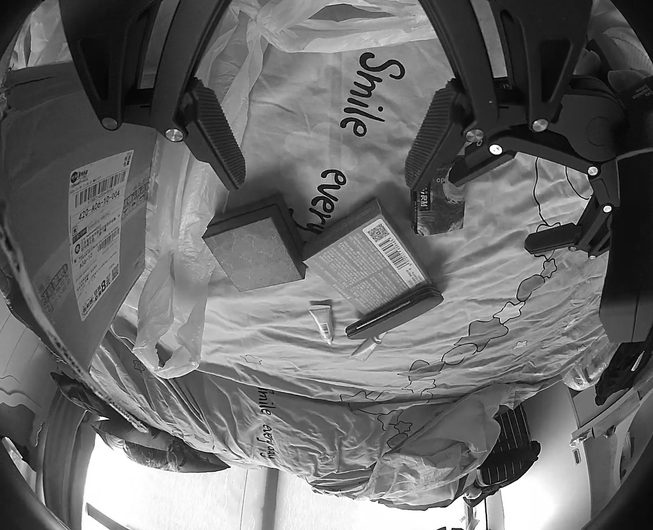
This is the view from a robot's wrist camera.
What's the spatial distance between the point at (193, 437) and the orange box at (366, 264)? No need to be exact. Straight line: 56 cm.
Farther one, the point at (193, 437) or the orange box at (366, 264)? Looks like the point at (193, 437).
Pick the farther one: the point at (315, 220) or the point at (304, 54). The point at (315, 220).
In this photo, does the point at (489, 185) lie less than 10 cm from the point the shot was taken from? no
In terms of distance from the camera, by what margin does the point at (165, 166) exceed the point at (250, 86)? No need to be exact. Depth difference is 3 cm.
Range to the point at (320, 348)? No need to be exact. Estimated at 32 cm.
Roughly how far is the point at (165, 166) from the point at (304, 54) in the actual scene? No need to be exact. ~14 cm
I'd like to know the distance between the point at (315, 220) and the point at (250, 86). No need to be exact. approx 12 cm
